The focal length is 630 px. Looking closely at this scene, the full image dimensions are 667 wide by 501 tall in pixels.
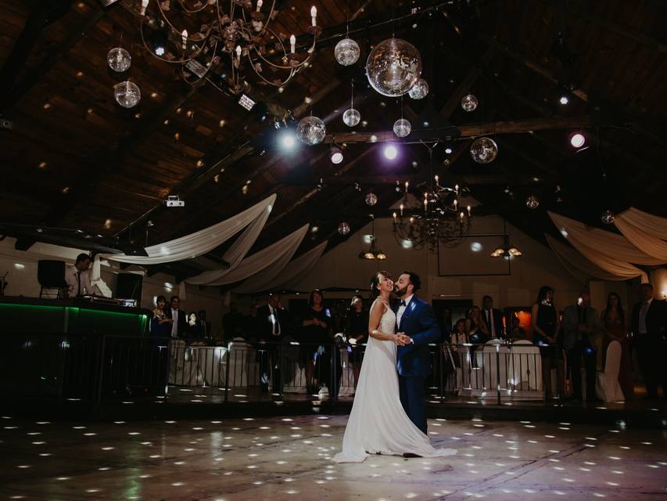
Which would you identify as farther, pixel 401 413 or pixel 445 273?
pixel 445 273

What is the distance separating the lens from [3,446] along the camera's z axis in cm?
505

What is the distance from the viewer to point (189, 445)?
533 centimetres

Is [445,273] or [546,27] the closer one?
[546,27]

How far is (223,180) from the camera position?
1177 centimetres

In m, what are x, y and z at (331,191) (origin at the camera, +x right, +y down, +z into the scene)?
(-0.06, -1.50, 15.99)

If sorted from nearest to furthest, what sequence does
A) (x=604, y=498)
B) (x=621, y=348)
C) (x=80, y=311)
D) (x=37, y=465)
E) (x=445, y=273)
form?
(x=604, y=498), (x=37, y=465), (x=80, y=311), (x=621, y=348), (x=445, y=273)

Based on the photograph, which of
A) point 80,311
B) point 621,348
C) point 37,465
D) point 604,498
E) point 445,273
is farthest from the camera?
point 445,273

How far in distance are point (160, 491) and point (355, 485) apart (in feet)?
3.73

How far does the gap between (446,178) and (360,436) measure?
7.85m

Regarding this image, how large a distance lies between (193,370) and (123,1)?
8.29 metres

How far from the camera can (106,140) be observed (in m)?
8.94

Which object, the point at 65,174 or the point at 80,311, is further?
the point at 65,174

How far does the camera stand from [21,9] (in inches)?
252

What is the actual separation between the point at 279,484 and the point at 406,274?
222 centimetres

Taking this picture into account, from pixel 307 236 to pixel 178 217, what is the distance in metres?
5.38

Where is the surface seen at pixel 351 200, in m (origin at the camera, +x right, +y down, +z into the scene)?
(0.50, -1.40, 17.45)

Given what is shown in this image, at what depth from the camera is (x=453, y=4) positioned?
8.36 metres

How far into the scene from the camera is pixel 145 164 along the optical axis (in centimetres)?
991

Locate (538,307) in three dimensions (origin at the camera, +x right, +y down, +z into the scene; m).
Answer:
(3.03, 0.84, 9.31)

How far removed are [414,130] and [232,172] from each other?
3.53m

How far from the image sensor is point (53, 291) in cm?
974

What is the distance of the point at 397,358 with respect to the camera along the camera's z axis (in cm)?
516
